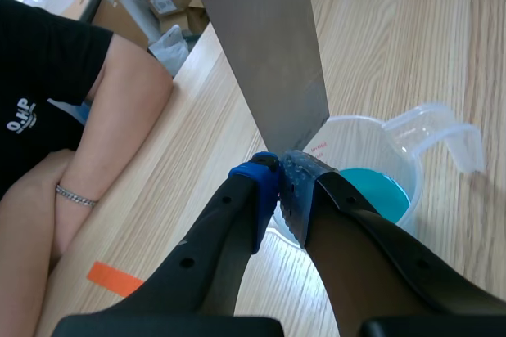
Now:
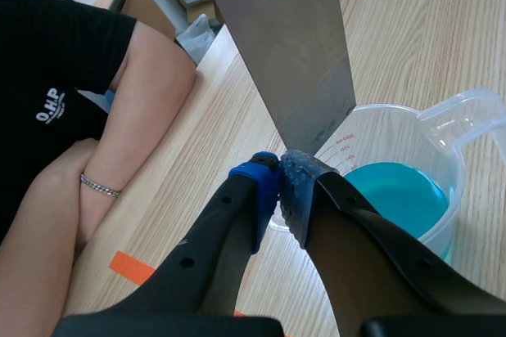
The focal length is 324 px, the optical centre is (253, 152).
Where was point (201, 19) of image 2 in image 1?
[174, 29]
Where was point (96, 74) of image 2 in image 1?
[72, 85]
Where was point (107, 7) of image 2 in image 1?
[79, 17]
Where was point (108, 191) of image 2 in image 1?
[85, 202]
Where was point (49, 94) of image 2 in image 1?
[19, 104]
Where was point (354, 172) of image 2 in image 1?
hidden
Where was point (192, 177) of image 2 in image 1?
[171, 186]
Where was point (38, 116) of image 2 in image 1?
[9, 125]
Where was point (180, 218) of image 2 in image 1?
[160, 227]
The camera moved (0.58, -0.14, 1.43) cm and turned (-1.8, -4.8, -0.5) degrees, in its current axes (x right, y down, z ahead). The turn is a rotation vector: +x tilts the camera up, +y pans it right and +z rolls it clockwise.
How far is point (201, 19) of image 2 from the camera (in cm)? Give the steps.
Same point in image 1: (174, 29)
Lens distortion: small
With the camera's turn undone = (174, 29) rotated by (1.8, 4.8, 0.5) degrees = (203, 19)
Disparity in x = 203 - 201 = 2 px, too small to triangulate
Depth by eye ≈ 186.7 cm
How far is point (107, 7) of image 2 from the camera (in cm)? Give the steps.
Same point in image 1: (79, 17)
Lens distortion: small
With the camera's turn undone = (79, 17) rotated by (1.8, 4.8, 0.5) degrees = (112, 9)
Disparity in x = 112 - 107 = 5 px, too small to triangulate
Depth by eye ≈ 103.3 cm
